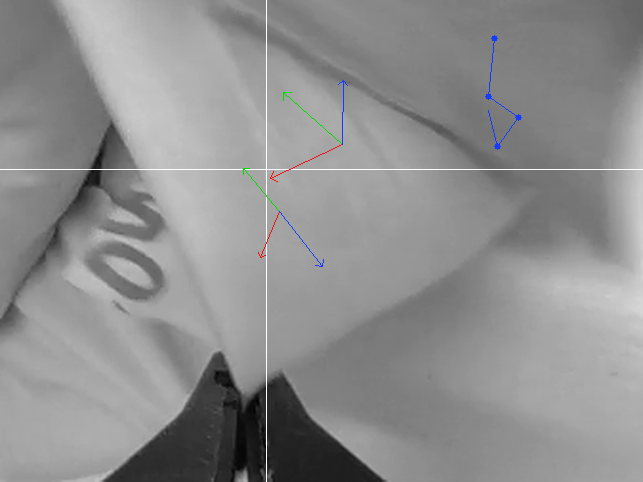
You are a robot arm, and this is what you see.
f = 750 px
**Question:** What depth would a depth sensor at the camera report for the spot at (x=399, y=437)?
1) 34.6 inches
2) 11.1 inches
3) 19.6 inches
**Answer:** 2

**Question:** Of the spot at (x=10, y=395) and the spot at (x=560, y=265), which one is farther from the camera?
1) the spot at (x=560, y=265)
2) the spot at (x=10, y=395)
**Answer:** 2

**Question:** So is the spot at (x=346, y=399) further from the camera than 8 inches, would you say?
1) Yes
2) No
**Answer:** 1

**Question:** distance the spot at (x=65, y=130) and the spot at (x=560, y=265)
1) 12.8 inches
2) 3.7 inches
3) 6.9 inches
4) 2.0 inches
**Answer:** 3

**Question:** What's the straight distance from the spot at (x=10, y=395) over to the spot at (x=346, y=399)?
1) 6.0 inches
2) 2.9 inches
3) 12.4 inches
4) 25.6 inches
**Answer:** 1

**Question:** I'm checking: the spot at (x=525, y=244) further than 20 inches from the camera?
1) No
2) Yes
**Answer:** 1

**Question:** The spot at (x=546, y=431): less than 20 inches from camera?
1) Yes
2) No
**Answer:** 1

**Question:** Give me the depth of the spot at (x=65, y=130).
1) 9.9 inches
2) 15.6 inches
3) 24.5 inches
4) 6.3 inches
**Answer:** 1

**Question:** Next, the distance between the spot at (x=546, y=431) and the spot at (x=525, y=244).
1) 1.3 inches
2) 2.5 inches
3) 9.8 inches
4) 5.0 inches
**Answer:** 2

